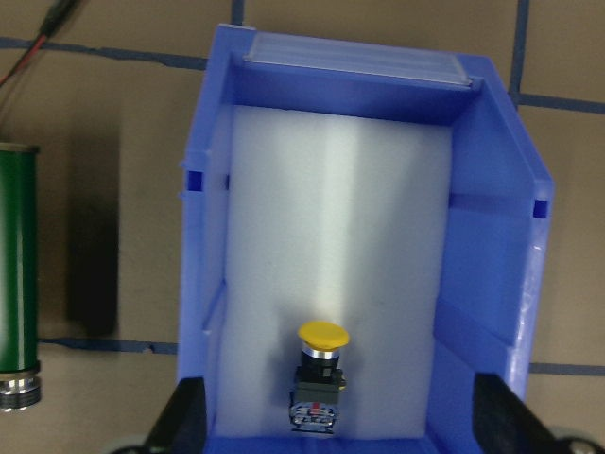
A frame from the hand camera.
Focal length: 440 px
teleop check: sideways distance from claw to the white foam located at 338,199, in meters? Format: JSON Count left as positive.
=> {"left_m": -0.015}
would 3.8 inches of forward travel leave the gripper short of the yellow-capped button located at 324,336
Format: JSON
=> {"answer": true}
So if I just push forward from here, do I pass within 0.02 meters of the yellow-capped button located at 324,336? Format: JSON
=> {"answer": false}
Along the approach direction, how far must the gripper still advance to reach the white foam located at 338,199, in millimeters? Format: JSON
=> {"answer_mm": 192}
